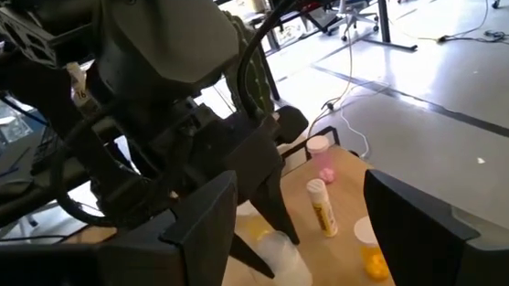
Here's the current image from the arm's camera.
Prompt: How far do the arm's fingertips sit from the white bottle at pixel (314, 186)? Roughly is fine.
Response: Distance from the claw tips to the white bottle at pixel (314, 186) is estimated at 18 centimeters.

